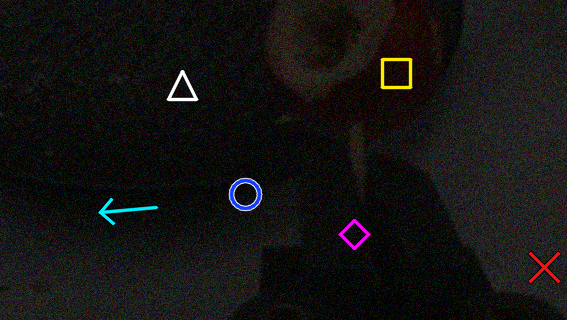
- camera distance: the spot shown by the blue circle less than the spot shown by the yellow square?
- no
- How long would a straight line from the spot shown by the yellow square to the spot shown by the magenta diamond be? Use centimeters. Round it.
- 2 centimeters
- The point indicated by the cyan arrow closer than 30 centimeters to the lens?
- yes
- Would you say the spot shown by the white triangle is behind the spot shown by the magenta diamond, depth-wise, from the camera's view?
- yes
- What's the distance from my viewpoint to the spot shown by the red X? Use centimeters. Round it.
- 18 centimeters
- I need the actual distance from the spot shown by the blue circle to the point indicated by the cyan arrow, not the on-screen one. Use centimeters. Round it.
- 4 centimeters
